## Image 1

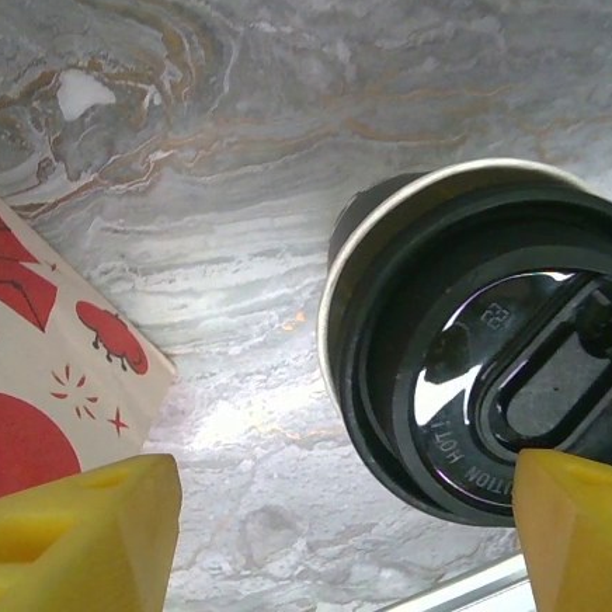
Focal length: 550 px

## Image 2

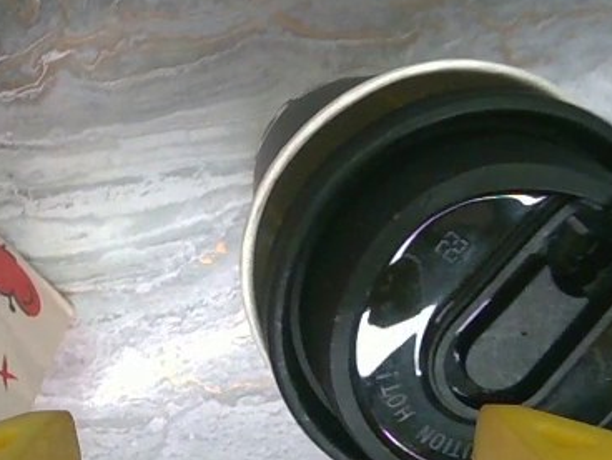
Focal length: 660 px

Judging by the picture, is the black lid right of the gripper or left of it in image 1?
right
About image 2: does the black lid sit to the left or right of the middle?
right
